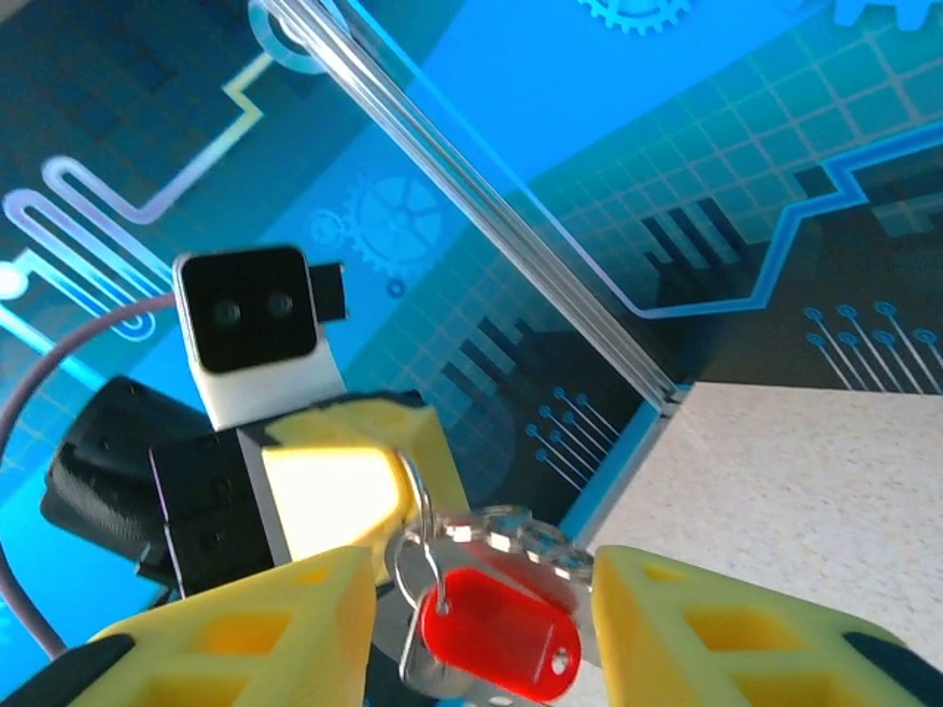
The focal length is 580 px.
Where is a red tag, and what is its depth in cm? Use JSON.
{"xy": [516, 641], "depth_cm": 10.9}
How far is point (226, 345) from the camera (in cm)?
19.5
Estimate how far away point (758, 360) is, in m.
0.735
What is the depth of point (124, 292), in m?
0.674
